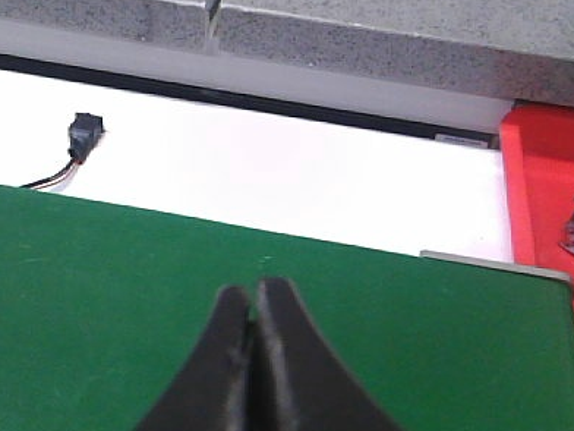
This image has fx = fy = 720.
Is the small black plug at 85,131 beyond where the jaws end up after a 80 centimetres advance along their pointing direction?
A: Yes
B: No
B: No
Looking at the gripper, is the small black plug at 85,131 off to its left or its right?
A: right
B: left
B: left
